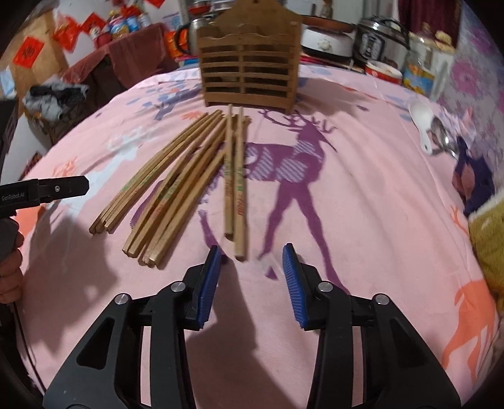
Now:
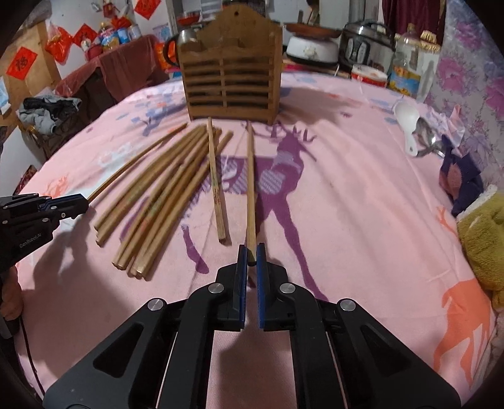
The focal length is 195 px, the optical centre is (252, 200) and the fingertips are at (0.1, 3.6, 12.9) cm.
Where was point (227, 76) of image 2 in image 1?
[246, 62]
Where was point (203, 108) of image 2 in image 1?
[219, 93]
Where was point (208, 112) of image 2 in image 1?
[224, 98]
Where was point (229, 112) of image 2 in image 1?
[246, 98]
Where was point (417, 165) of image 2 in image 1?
[432, 163]
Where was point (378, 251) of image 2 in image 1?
[396, 245]
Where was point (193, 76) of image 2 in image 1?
[211, 61]
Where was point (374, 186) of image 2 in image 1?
[393, 179]
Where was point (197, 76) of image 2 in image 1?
[215, 61]
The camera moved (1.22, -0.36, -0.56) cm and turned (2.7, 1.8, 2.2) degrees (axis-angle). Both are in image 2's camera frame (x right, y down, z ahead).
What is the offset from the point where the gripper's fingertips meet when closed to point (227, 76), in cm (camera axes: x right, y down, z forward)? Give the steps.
In image 1: (246, 62)
Lens distortion: too large to triangulate
Estimated depth ≈ 22.9 cm
Right of the camera ≈ -3.4 cm
Down from the camera ≈ -17.3 cm
From the fingertips = (right, down, depth) - fingertips = (-3.4, -17.3, 22.9) - (0.1, 3.6, 12.9) = (-3.5, -20.9, 10.0) cm
Between the fingers? no
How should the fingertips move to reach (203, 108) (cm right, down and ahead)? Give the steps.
In image 1: (219, 93)
Lens distortion: too large to triangulate
Estimated depth ≈ 27.6 cm
Right of the camera ≈ -7.8 cm
Down from the camera ≈ -14.7 cm
From the fingertips = (right, down, depth) - fingertips = (-7.8, -14.7, 27.6) - (0.1, 3.6, 12.9) = (-7.9, -18.3, 14.7) cm
Between the fingers? no
